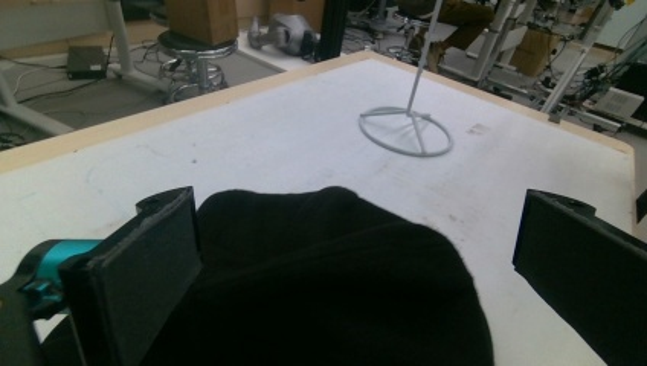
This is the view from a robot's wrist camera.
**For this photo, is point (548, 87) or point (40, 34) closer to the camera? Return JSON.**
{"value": "point (40, 34)"}

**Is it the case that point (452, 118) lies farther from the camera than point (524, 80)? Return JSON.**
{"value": false}

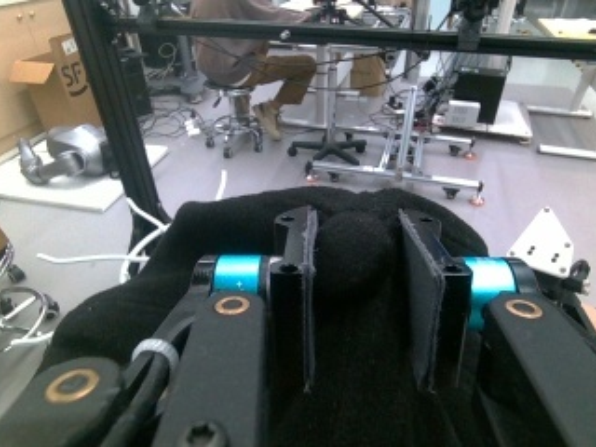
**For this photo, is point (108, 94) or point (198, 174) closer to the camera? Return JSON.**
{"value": "point (108, 94)"}

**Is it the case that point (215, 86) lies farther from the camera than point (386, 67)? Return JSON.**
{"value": false}

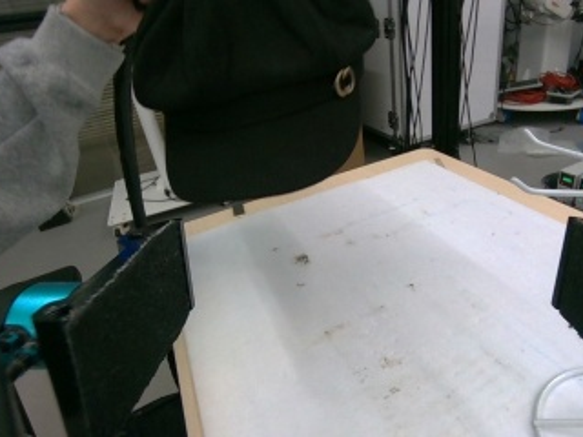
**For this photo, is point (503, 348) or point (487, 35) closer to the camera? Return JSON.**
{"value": "point (503, 348)"}

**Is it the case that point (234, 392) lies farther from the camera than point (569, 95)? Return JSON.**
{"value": false}

